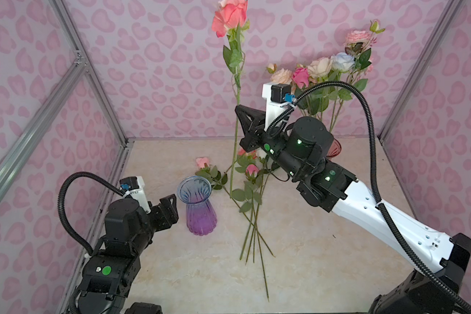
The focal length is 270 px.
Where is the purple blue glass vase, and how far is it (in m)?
(194, 191), 0.850 m
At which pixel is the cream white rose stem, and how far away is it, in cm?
(319, 68), 79.9 cm
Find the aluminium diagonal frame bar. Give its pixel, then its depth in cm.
(39, 111), 75.8 cm
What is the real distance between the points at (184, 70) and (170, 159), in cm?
37.5
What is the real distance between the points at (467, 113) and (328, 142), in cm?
66.3
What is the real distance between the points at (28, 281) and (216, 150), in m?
0.756
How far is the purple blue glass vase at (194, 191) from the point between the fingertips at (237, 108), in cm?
34.6
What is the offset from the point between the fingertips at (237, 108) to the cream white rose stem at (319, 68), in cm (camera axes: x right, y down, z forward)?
23.9, -15.3, 18.8
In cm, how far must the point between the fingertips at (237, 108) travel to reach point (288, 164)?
18.2
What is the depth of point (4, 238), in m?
0.663
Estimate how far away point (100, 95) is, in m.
1.056
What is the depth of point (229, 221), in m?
0.969
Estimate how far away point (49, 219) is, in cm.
81.8
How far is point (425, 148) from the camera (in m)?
1.007
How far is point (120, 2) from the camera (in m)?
0.843
